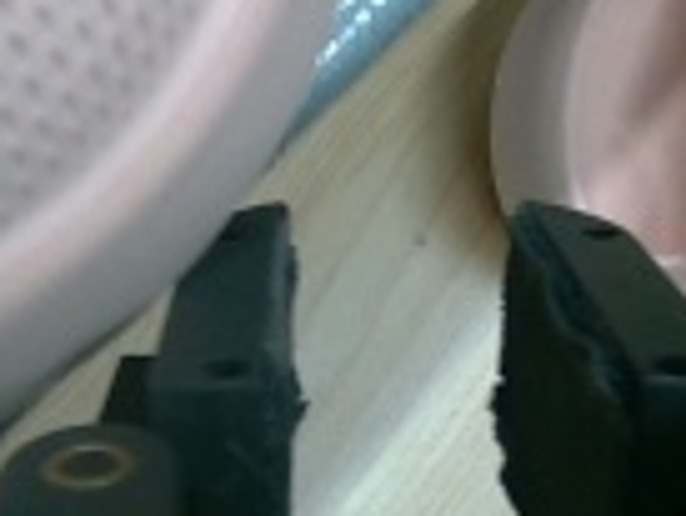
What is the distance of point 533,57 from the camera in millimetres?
285

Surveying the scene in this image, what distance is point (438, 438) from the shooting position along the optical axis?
0.30 m

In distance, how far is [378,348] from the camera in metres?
0.30

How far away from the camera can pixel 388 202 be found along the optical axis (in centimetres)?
30.5

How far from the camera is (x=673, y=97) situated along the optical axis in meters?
0.31

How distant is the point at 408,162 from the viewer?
307 millimetres

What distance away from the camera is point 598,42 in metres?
0.29

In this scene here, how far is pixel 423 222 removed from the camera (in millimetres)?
307

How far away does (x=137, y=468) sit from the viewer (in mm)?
77
